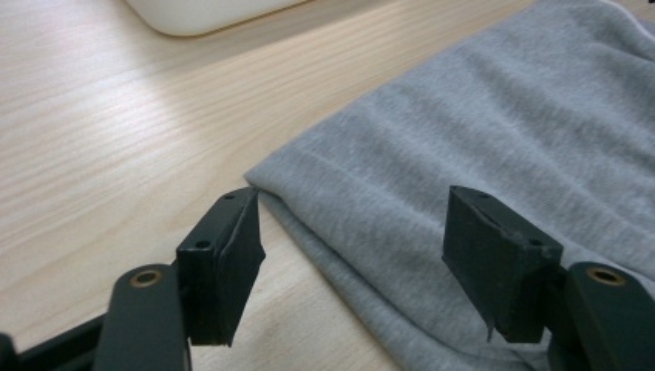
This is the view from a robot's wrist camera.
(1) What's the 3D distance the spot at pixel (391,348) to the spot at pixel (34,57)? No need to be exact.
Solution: My estimate is 0.27 m.
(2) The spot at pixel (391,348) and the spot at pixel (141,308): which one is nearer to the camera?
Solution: The spot at pixel (141,308) is the nearer one.
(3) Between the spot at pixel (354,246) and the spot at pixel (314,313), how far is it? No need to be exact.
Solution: I'd say 0.03 m.
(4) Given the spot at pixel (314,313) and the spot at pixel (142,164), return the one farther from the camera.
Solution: The more distant is the spot at pixel (142,164).
